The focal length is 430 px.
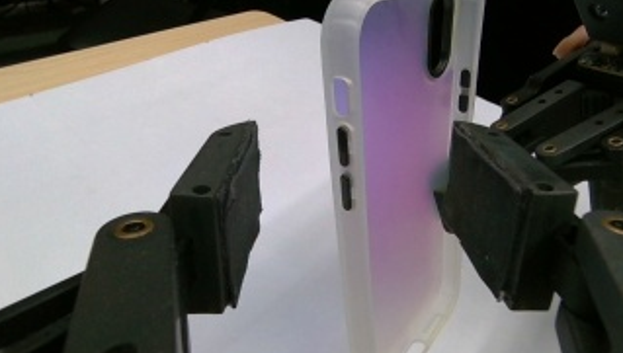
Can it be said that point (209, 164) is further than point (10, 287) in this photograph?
No

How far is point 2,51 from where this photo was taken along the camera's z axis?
159.8cm

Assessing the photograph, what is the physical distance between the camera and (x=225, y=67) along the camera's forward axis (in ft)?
1.57

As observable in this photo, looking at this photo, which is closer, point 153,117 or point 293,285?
point 293,285

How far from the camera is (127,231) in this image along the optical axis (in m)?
0.08

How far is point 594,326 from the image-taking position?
67 mm

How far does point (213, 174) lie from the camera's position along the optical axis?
0.09 m

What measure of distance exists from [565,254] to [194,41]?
0.55 m

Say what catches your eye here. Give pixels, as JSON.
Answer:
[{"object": "case", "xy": [403, 164]}]

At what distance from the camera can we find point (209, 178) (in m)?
0.08

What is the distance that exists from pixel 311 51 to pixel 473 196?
484 mm

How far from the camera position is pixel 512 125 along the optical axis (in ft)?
0.66

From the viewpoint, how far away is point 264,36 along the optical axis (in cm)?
55.8

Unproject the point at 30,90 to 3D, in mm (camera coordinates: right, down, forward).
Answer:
(-272, -84, 415)

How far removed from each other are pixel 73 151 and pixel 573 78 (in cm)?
35.1

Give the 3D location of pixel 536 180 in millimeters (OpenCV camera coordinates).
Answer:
(43, 1, 78)

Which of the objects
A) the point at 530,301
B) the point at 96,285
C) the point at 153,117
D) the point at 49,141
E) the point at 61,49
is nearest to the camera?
the point at 96,285

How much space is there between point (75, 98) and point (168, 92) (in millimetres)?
82
